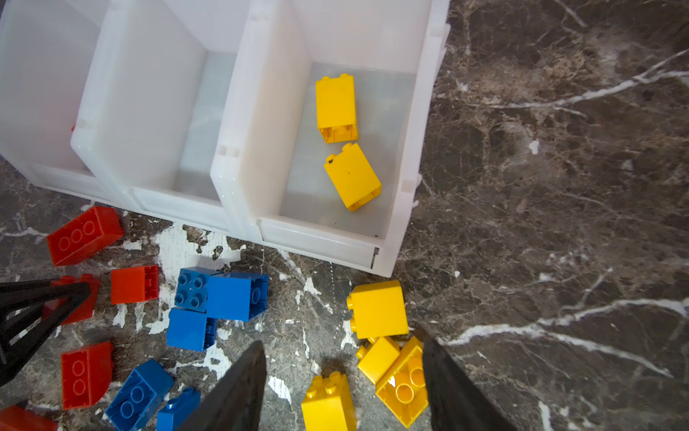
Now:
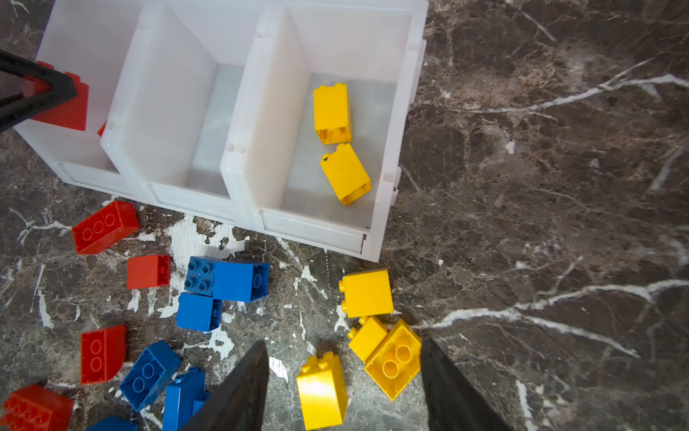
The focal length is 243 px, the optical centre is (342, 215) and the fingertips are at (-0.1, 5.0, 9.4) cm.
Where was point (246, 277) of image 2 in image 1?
[243, 293]
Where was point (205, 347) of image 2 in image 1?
[200, 366]
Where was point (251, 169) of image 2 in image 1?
[246, 175]
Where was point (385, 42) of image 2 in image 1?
[398, 26]
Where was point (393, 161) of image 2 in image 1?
[413, 169]
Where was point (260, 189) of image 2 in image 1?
[257, 196]
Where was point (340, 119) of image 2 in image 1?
[346, 115]
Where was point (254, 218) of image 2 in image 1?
[251, 228]
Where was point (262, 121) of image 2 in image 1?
[259, 120]
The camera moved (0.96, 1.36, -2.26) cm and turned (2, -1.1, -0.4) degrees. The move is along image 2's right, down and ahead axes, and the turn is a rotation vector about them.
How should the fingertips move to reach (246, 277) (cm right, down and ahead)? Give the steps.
Match in image 1: (243, 293)
Lens distortion: small
With the camera's turn undone = (243, 293) rotated by (-2, 1.1, 0.4) degrees = (247, 301)
Disparity in y = 301 − 277 = 24 px
Pixels from centre = 301 − 215 = 86 px
Depth = (focal length × move down − pixels from centre × move ahead) / disparity = (243 × 1.36 − 86 × (-2.26)) / 24 = (330.48 − (-194.36)) / 24 = 524.84 / 24 = 21.9 cm
Right of the camera ≈ -8.7 cm
Down from the camera ≈ 5.2 cm
Offset = (right, down, depth) − fingertips = (-8.7, 5.2, 21.9) − (-0.1, 5.0, 9.4) = (-8.6, 0.2, 12.5) cm
If I closed now, would that point be between the fingertips? no
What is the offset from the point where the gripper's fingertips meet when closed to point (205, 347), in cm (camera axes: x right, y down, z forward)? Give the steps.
Match in image 1: (200, 366)
Lens distortion: small
With the camera's turn undone = (200, 366) rotated by (-2, 1.1, 0.4) degrees = (202, 375)
Disparity in y = 375 − 347 = 28 px
Pixels from centre = 375 − 215 = 160 px
Depth = (focal length × move down − pixels from centre × move ahead) / disparity = (243 × 1.36 − 160 × (-2.26)) / 28 = (330.48 − (-361.6)) / 28 = 692.08 / 28 = 24.7 cm
Right of the camera ≈ -14.0 cm
Down from the camera ≈ 12.6 cm
Offset = (right, down, depth) − fingertips = (-14.0, 12.6, 24.7) − (-0.1, 5.0, 9.4) = (-13.9, 7.6, 15.3) cm
If I closed now, would that point be between the fingertips? no
